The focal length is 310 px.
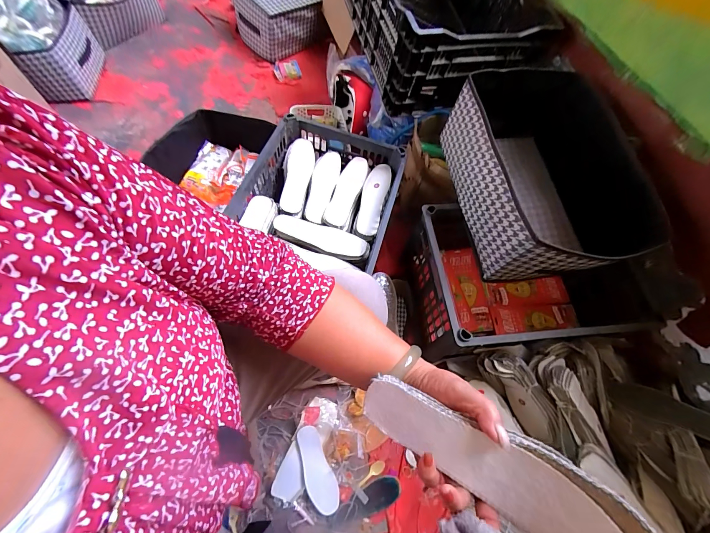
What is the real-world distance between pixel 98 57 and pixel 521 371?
6.241 ft

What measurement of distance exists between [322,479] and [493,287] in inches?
25.57

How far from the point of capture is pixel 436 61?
28.61 inches

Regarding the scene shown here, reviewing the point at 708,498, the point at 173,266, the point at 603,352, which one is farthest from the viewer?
the point at 603,352

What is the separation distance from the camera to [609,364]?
0.791 meters

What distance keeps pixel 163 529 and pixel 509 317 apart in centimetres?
84.7

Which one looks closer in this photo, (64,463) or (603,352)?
(64,463)

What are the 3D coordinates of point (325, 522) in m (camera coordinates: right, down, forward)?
(-0.065, 0.557, 0.672)

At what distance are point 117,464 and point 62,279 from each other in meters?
0.112

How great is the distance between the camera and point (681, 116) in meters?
0.612

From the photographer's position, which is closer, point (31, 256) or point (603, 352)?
point (31, 256)

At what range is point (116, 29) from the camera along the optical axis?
4.708 ft

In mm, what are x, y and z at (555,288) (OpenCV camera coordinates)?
(572, 64, 883)

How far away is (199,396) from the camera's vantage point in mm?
247

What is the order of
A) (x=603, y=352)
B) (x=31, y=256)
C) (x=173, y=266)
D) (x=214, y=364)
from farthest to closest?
(x=603, y=352) → (x=214, y=364) → (x=173, y=266) → (x=31, y=256)

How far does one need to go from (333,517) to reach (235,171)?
3.255ft

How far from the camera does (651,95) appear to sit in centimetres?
67.0

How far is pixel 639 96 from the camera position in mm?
678

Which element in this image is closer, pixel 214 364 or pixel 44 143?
pixel 44 143

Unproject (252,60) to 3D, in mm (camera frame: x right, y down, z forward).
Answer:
(-489, -977, 1469)

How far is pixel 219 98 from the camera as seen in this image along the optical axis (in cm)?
131.7

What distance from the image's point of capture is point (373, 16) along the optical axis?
0.851 metres

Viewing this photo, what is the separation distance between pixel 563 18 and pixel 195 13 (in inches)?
75.44
